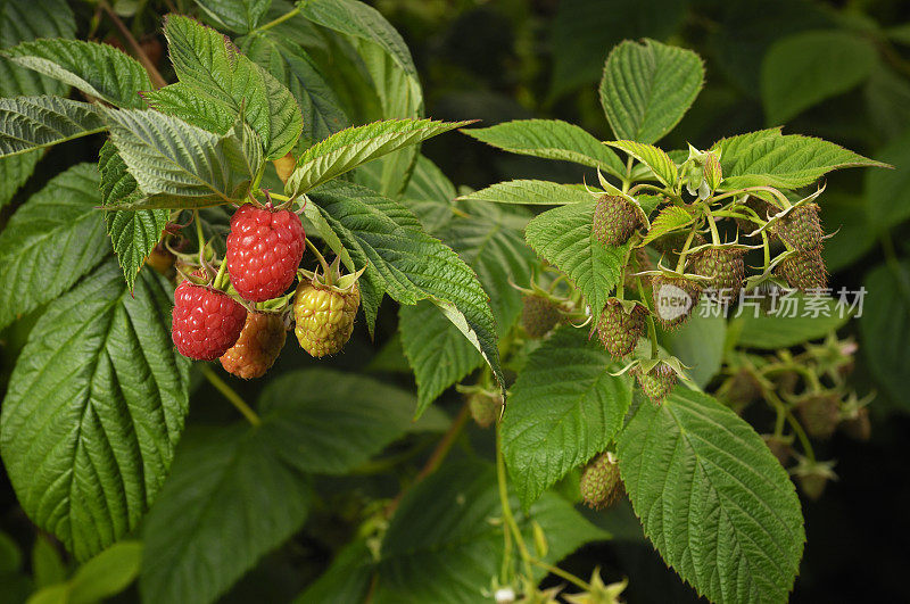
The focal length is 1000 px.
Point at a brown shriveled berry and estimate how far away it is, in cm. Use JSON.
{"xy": [256, 346], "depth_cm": 24.9}
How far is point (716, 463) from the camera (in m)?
0.28
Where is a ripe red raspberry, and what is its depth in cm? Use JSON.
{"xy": [264, 251], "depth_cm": 21.8}
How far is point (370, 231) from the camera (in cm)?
23.8
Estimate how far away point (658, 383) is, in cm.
25.8
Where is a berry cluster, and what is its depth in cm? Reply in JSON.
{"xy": [257, 295], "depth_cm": 22.6}
